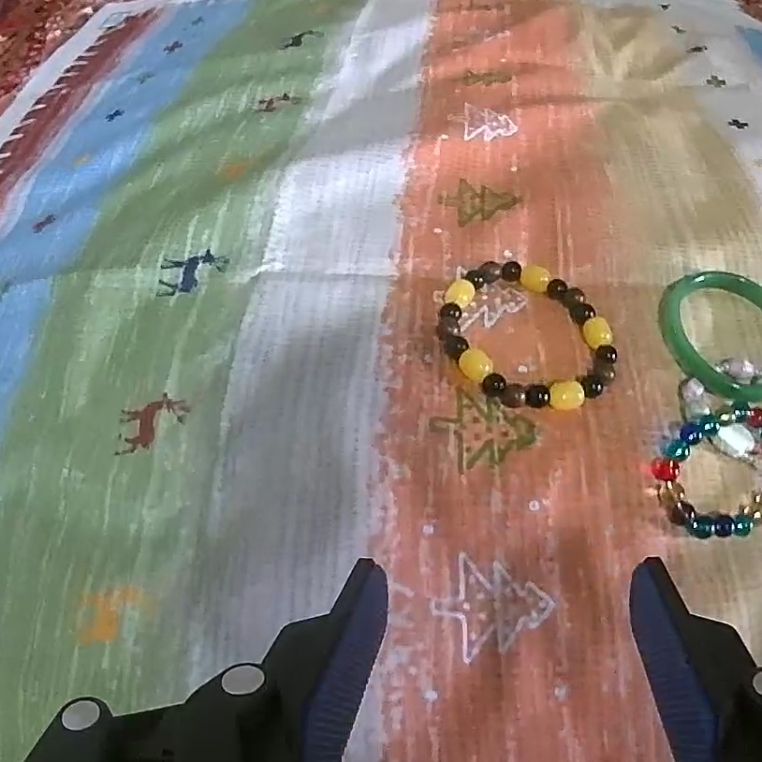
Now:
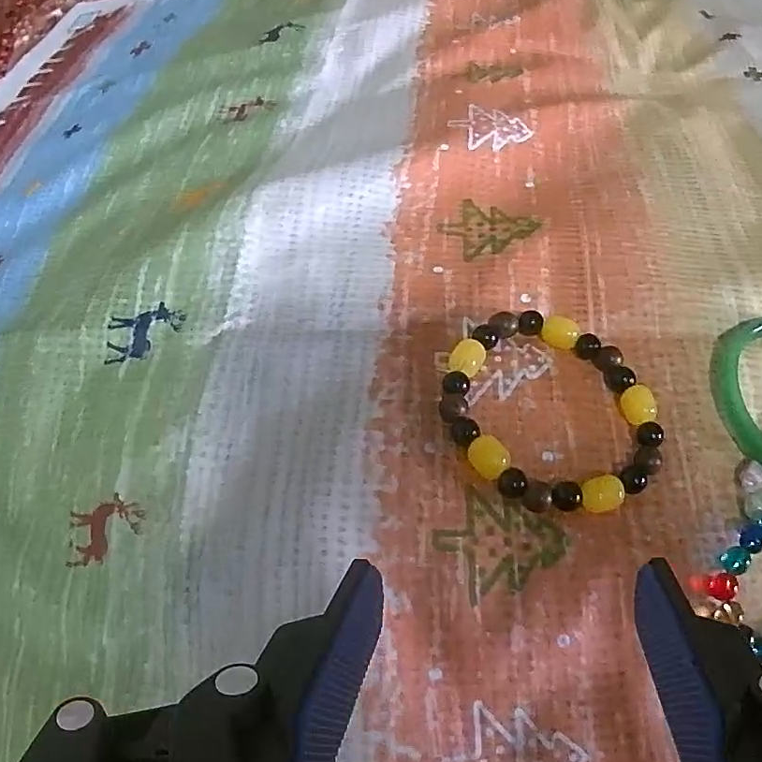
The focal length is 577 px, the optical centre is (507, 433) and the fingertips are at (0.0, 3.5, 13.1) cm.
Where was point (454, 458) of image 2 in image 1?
[447, 367]
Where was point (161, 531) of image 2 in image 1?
[204, 420]
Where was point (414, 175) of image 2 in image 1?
[419, 158]
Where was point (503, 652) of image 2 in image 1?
[484, 511]
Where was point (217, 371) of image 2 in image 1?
[256, 301]
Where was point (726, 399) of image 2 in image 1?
[671, 332]
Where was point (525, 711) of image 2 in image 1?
[502, 564]
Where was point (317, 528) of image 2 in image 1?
[337, 413]
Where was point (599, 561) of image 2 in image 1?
[563, 446]
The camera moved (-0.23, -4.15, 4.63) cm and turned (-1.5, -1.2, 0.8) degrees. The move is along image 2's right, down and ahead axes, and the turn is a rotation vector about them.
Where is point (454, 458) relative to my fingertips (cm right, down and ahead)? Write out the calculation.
Same point in image 1: (447, 367)
Lens distortion: small
Corrected for the turn = (447, 367) rotated by (1.5, 1.2, -0.8) degrees = (458, 353)
Disparity in y = 353 - 458 = -105 px
Pixels from centre = 353 - 433 = -80 px
Depth = (focal length × move down - pixels from centre × move ahead) / disparity = (577 × (-4.15) - (-80) × 4.63) / (-105) = (-2394.55 - (-370.4)) / (-105) = -2024.15 / (-105) = 19.3 cm
Right of the camera = (x - centre x) × depth / focal length = (454 - 507) × 19.3 / 577 = -1.8 cm
Down from the camera = (y - centre y) × depth / focal length = (458 - 433) × 19.3 / 577 = 0.8 cm
From the fingertips = (right, down, depth) - fingertips = (-1.8, 0.8, 19.3) - (0.0, 3.5, 13.1) = (-1.8, -2.7, 6.2) cm
Would closing now pinch that exact spot? no
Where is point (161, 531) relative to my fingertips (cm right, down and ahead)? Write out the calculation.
Same point in image 1: (204, 420)
Lens distortion: too large to triangulate
Depth by eye ≈ 16.5 cm
Right of the camera ≈ -11.5 cm
Down from the camera ≈ 3.3 cm
From the fingertips = (right, down, depth) - fingertips = (-11.5, 3.3, 16.5) - (0.0, 3.5, 13.1) = (-11.5, -0.2, 3.4) cm
Would closing now pinch that exact spot? no
